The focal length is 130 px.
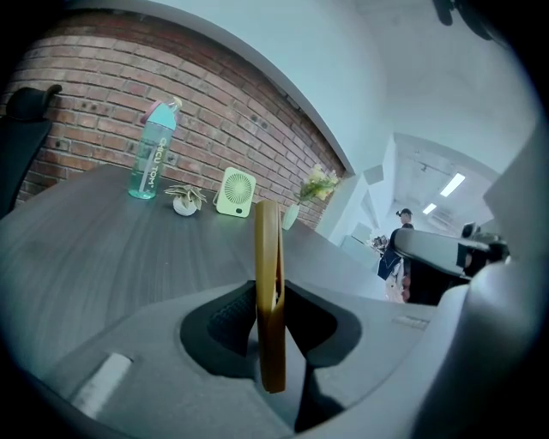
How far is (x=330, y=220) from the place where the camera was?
4.299 feet

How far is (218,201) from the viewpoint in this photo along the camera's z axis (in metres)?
0.409

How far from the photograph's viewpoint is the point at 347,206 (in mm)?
1232

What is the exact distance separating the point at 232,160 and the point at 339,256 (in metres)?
0.732

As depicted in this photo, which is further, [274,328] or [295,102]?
[295,102]

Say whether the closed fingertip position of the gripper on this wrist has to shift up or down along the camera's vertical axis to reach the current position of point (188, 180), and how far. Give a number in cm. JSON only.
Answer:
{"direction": "up", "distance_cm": 22.9}

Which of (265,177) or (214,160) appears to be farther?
(265,177)

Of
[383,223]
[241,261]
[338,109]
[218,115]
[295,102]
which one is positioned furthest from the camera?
[383,223]

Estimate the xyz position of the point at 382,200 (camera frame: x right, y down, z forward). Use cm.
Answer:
(260.8, -41.6, 252.1)

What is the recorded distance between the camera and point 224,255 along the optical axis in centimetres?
24.1

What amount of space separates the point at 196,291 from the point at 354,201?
5.143 feet

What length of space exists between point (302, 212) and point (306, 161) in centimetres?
44.2

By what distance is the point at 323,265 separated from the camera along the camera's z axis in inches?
16.50

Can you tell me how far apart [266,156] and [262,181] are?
5.94 inches

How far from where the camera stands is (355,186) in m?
1.172

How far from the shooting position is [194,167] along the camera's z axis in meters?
0.527

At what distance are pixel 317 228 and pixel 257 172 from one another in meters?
0.967

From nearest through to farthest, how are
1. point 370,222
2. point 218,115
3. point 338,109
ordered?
point 218,115, point 338,109, point 370,222

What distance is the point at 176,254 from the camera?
0.180 meters

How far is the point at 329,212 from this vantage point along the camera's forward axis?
4.353 ft

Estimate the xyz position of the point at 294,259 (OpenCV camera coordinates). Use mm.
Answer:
(66, 123, 367)

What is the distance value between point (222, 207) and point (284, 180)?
0.563 m

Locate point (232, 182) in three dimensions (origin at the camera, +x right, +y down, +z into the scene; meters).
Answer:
(-0.137, -0.124, 0.431)

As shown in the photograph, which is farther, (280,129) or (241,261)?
(280,129)

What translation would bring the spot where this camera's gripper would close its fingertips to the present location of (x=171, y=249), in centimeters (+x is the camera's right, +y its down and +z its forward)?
(-17.7, 0.1, 7.1)

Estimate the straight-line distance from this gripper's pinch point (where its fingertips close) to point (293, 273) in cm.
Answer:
20.5

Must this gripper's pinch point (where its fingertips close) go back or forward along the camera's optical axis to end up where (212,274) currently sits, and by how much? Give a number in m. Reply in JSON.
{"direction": "forward", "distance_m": 0.074}
